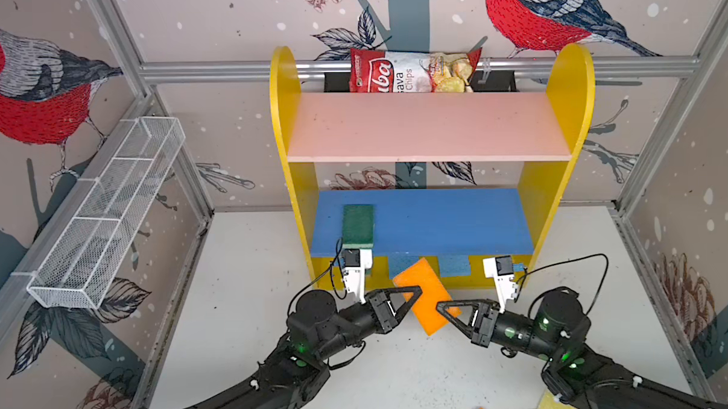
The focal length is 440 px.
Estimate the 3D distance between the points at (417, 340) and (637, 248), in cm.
68.6
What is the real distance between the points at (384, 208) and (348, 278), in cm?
35.2
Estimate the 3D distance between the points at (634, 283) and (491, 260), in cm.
57.0
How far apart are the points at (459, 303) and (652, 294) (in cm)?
62.8
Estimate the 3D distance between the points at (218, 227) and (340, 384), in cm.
59.1
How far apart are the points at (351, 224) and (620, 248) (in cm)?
71.3
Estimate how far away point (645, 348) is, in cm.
95.8
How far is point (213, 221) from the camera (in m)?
1.228
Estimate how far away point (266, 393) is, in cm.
56.3
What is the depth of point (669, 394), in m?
0.528
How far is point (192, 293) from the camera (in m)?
1.066
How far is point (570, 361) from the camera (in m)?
0.655
